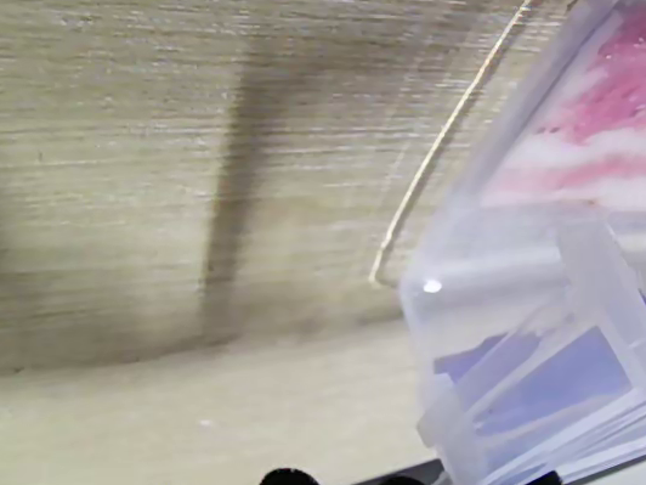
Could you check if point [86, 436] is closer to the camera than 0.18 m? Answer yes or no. no
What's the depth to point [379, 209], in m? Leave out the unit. 0.157
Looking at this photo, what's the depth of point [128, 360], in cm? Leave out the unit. 18.9
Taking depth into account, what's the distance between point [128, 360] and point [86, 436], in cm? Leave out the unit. 5.8
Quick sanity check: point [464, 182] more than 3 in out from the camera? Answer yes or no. yes
